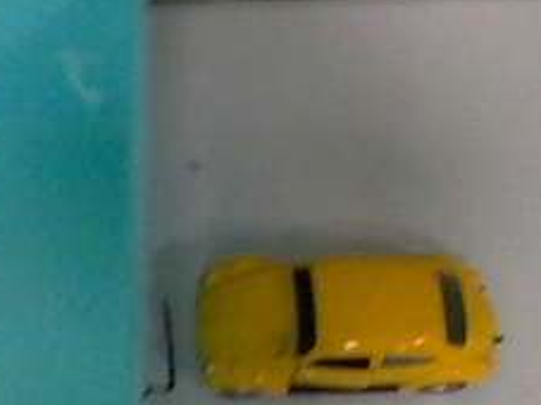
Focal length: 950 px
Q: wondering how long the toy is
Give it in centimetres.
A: 10
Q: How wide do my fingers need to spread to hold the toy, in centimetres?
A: 5
